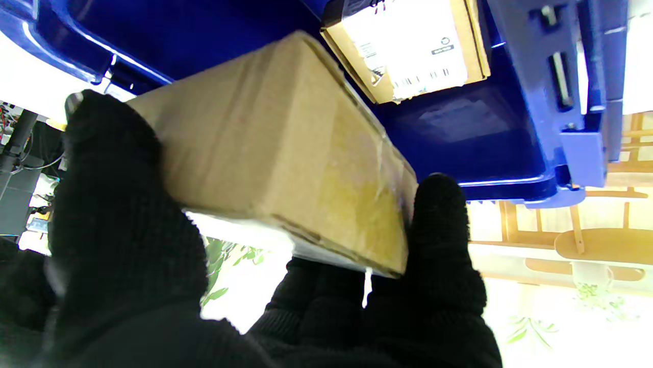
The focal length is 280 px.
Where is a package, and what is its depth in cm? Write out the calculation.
Position in the image: (404, 42)
Endpoints: (333, 51), (484, 51)
Size in pixels = 484 - 333 = 151 px
Physical size ≈ 12.1 cm
Depth = focal length * physical size / size in pixels = 280 * 12.1 / 151 = 22.4 cm
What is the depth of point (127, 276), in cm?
5.5
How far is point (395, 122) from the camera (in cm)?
30.3
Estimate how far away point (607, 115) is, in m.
0.128
